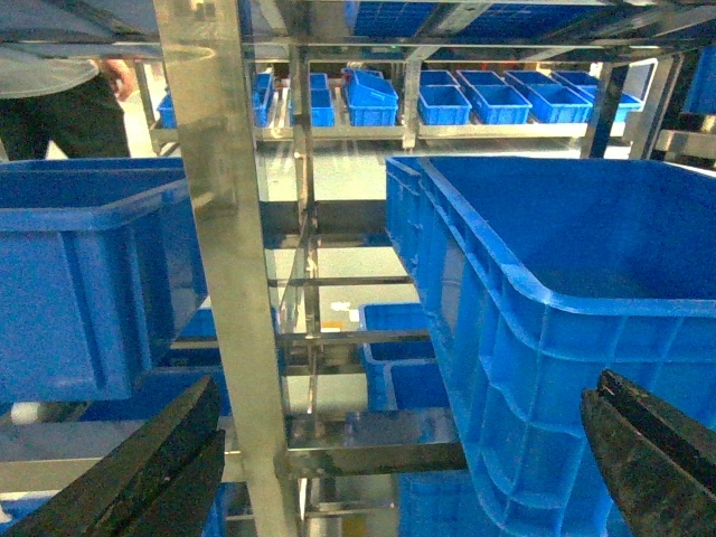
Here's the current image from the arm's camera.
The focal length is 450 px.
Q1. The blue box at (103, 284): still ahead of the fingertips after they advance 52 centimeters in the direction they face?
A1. No

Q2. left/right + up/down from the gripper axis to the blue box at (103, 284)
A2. It's 0.223 meters to the left and 0.119 meters down in the gripper's frame.

